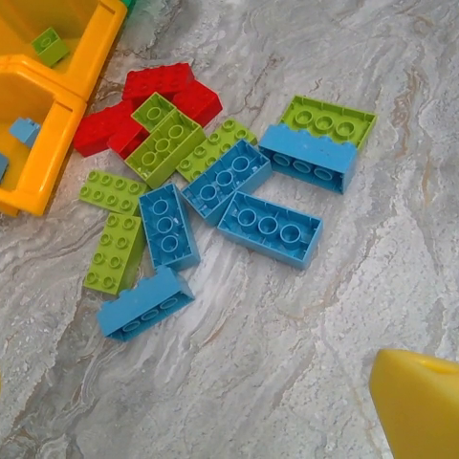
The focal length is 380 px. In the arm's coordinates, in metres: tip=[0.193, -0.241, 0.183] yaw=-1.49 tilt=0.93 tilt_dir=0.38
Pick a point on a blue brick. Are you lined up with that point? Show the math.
Blue brick: at (242, 169)
Spot straight below the gripper: (282, 389)
Gap right in the picture ≈ -0.009 m
Gap up in the picture ≈ 0.149 m
Picture right, in the arm's axes = (cos(yaw), sin(yaw)) = (cos(-1.49), sin(-1.49)) = (0.081, -0.997)
Picture up, in the arm's axes = (-sin(yaw), cos(yaw)) = (0.997, 0.081)
Move = gap right · picture right + gap up · picture up = -0.009 · (0.081, -0.997) + 0.149 · (0.997, 0.081) = (0.148, 0.021) m
Goal = tip + move = (0.193, -0.241) + (0.148, 0.021) = (0.341, -0.220) m
Length of the move = √(0.148² + 0.021²) = 0.149 m
Lined up (within 0.02 m)? 0.149 ≥ 0.02, so no
